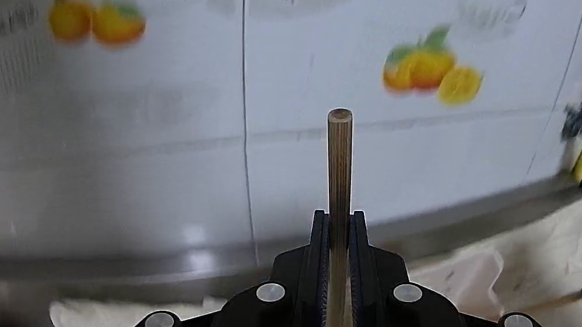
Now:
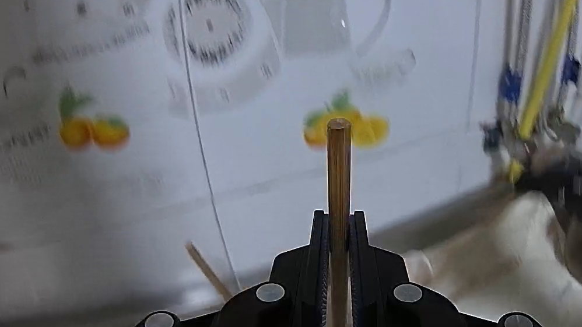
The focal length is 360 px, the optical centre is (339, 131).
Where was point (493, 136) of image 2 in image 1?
[575, 123]
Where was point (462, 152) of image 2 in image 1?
[541, 135]
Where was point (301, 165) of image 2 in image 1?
[370, 114]
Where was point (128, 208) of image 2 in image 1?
[126, 136]
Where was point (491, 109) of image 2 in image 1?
[580, 93]
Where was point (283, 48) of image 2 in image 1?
out of view
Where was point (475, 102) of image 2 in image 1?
[567, 80]
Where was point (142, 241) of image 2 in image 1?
[140, 181]
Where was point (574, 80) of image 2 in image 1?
out of view
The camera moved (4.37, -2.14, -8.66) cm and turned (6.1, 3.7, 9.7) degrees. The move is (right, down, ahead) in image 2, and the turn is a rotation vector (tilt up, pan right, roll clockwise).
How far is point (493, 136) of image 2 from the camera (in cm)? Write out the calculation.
Same point in image 1: (575, 123)
Lens distortion: too large to triangulate
Depth ≈ 47.6 cm
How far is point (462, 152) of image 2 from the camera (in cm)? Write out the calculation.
Same point in image 1: (541, 135)
Lens distortion: too large to triangulate
Depth ≈ 47.4 cm
